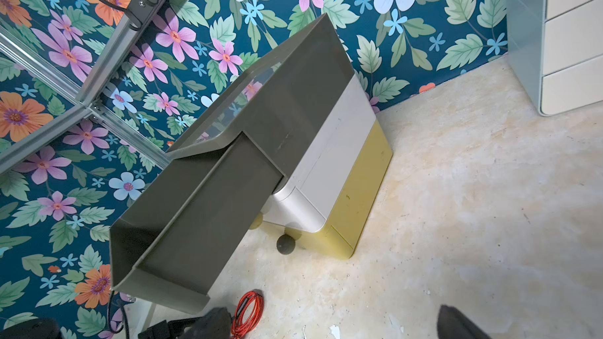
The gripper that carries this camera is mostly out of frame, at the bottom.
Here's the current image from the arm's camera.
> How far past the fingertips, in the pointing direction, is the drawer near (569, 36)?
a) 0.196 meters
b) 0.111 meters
a
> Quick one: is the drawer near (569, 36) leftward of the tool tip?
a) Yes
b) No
b
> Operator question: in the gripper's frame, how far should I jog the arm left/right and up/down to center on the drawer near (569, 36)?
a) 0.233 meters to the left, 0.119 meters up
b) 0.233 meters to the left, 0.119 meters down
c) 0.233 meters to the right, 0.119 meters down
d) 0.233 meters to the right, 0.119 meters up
d
